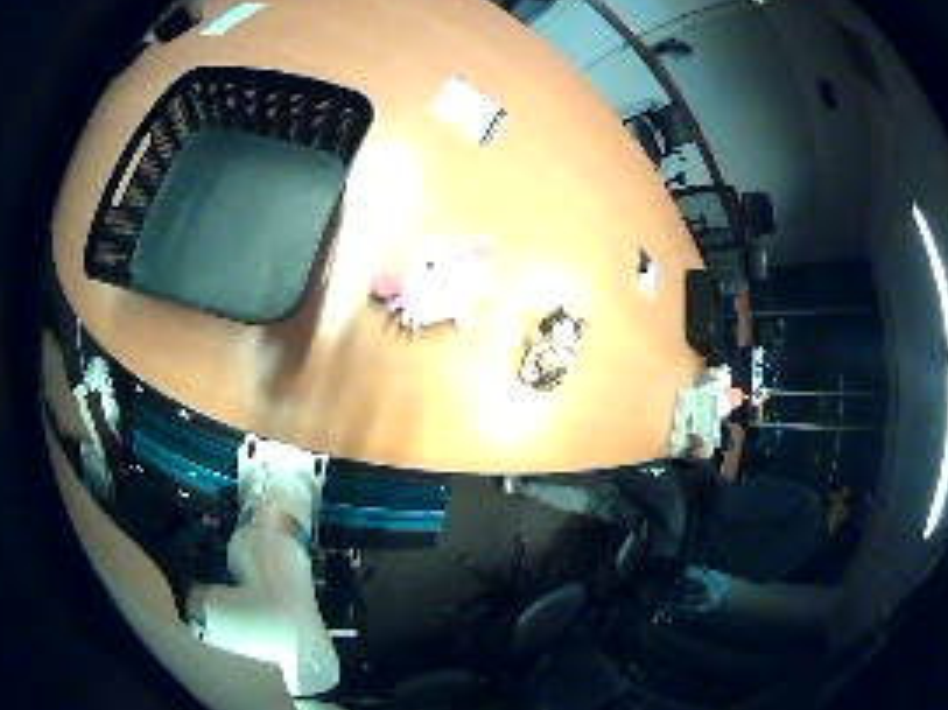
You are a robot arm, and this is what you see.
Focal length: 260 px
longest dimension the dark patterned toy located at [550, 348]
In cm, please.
16.3
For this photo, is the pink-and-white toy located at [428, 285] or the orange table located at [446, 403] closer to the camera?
pink-and-white toy
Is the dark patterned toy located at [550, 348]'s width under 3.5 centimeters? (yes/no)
no
